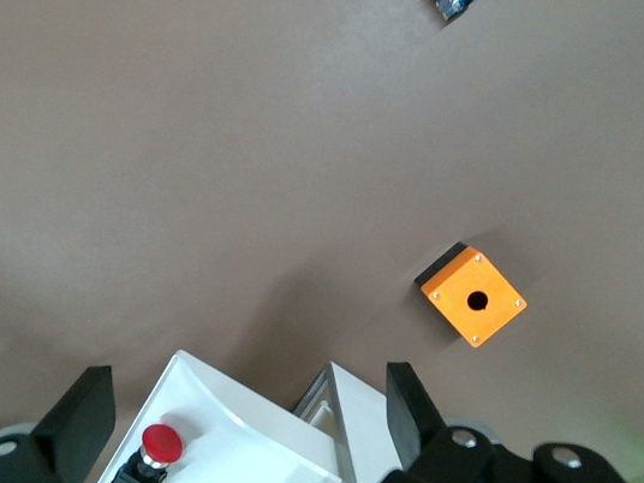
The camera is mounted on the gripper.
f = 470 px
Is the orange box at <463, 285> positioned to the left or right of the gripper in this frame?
Right, judging by the image.

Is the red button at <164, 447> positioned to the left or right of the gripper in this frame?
Left, judging by the image.

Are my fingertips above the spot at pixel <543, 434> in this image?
Yes.

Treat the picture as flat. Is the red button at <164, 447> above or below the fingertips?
In the picture, the red button at <164, 447> is below the fingertips.

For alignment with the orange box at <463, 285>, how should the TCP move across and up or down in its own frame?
You'd move 20 centimetres to the right and 6 centimetres down.

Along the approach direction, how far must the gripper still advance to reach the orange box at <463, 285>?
About 31 centimetres.

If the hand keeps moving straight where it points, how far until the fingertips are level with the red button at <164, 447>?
21 centimetres in the pointing direction.

